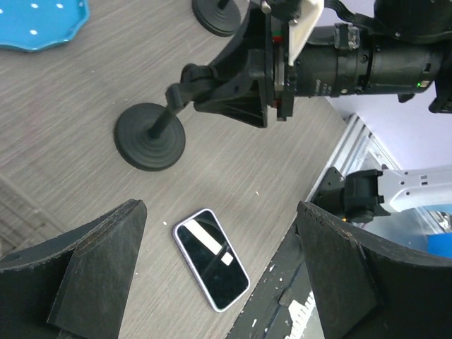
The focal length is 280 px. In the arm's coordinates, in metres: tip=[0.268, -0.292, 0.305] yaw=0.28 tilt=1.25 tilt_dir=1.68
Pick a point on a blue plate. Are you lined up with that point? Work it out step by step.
Blue plate: pixel (33, 25)
Where the gripper would land, going straight down: (126, 243)
Error right in the image ≈ -0.164 m
Error up in the image ≈ 0.293 m
Image right, in the arm's axes = (cos(yaw), sin(yaw)) = (cos(0.28), sin(0.28)) = (0.961, 0.276)
Image up, in the arm's axes = (-sin(yaw), cos(yaw)) = (-0.276, 0.961)
Move = error right * image right + error up * image up = -0.164 * (0.961, 0.276) + 0.293 * (-0.276, 0.961) = (-0.238, 0.236) m
Target = tip + move = (0.268, -0.292) + (-0.238, 0.236) = (0.030, -0.056) m
Distance to move = sqrt((-0.238)^2 + 0.236^2) = 0.335 m
Lined up (within 0.02 m)? 0.335 >= 0.02, so no
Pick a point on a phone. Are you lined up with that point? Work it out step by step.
Phone: pixel (205, 245)
Where the gripper would land, going straight down: (126, 243)
Error right in the image ≈ 0.118 m
Error up in the image ≈ 0.000 m
Image right, in the arm's axes = (cos(yaw), sin(yaw)) = (cos(0.28), sin(0.28)) = (0.961, 0.276)
Image up, in the arm's axes = (-sin(yaw), cos(yaw)) = (-0.276, 0.961)
Move = error right * image right + error up * image up = 0.118 * (0.961, 0.276) + 0.000 * (-0.276, 0.961) = (0.113, 0.033) m
Target = tip + move = (0.268, -0.292) + (0.113, 0.033) = (0.381, -0.259) m
Distance to move = sqrt(0.113^2 + 0.033^2) = 0.118 m
Lined up (within 0.02 m)? 0.118 >= 0.02, so no
